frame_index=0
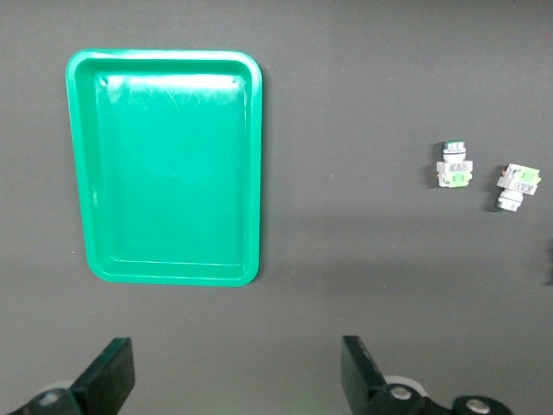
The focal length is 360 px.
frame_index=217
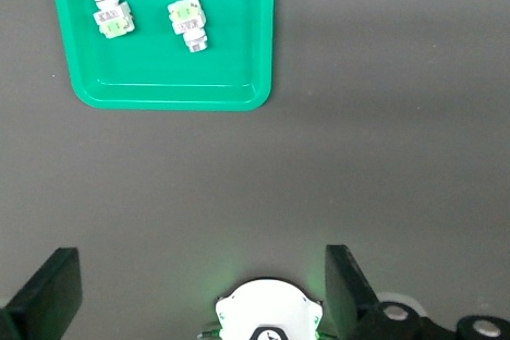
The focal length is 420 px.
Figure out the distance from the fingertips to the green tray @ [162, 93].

~425 mm.

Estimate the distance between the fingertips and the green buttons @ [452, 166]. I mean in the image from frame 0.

~440 mm.

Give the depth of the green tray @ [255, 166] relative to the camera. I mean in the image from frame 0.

~494 mm.

